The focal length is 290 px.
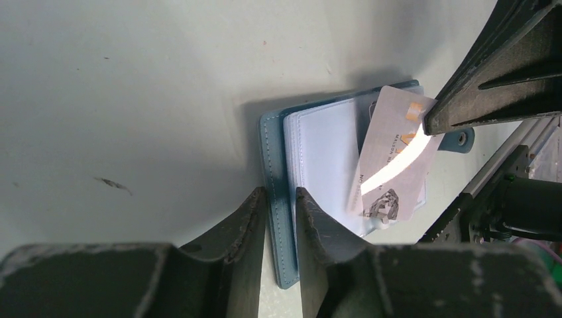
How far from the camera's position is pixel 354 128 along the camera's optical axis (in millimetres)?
177

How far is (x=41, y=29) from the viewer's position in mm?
95

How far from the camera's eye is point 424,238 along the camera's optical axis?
10.64 inches

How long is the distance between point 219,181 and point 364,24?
5.56 inches

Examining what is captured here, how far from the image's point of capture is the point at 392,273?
0.031 meters

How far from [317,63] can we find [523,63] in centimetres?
11.6

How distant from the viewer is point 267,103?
0.150m

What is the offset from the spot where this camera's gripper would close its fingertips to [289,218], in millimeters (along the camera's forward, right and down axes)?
(7, 6, 15)

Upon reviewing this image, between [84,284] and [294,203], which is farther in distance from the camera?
[294,203]

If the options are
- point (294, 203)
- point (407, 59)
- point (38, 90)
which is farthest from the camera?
point (407, 59)

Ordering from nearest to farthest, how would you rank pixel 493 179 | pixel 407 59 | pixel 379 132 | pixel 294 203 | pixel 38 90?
1. pixel 38 90
2. pixel 294 203
3. pixel 379 132
4. pixel 407 59
5. pixel 493 179

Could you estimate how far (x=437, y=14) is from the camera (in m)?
0.241

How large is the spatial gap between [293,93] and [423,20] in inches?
5.86

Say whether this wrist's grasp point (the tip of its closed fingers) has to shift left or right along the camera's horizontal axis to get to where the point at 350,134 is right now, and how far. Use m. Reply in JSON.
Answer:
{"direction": "right", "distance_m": 0.043}

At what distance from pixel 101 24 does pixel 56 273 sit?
10.5cm

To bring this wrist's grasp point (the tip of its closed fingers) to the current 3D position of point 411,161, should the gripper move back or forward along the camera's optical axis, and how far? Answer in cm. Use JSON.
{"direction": "forward", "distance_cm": 3.9}

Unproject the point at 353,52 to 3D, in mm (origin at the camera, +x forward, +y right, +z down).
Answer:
(185, 46, -70)

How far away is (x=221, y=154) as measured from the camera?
138mm

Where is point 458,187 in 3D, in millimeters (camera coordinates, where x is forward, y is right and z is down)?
(304, 190, 30)

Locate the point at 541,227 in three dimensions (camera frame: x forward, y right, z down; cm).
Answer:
(31.1, 28.5, 7.5)

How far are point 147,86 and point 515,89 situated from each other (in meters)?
0.201

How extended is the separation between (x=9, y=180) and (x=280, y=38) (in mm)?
128

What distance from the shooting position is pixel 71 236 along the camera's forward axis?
106mm

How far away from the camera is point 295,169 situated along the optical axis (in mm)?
152

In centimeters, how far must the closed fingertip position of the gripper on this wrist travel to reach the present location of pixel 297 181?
1.2

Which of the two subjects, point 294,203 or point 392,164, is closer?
point 294,203

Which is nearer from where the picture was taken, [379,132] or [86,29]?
[86,29]
